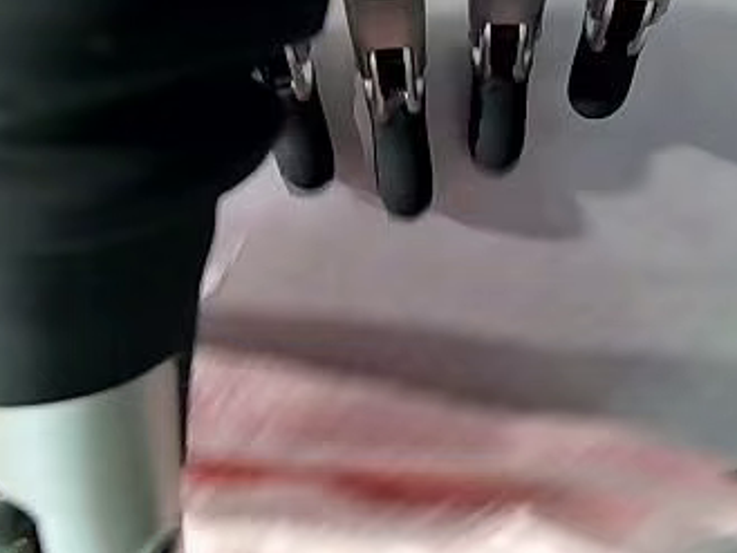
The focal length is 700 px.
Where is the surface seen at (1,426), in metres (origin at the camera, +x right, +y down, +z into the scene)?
(-0.032, 0.013, 0.065)

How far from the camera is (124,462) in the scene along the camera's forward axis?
73mm

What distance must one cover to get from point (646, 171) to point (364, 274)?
8.5 centimetres

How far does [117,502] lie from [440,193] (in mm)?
129

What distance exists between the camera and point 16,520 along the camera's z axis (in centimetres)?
7.2

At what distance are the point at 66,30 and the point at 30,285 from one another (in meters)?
0.020

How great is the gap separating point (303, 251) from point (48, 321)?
0.133 meters

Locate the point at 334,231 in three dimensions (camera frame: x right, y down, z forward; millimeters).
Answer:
(-9, -12, 190)

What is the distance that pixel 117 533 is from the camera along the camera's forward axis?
3.07 inches

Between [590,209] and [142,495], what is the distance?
6.22 inches

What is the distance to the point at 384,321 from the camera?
0.217 metres

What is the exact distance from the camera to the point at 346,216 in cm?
18.7

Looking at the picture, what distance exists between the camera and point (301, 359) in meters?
0.220

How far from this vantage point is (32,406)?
0.211 feet

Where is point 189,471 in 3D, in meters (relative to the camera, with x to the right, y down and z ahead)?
(-0.056, 0.062, 0.229)

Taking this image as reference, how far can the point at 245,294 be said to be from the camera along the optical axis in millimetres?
199

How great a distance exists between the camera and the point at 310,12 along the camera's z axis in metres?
0.062
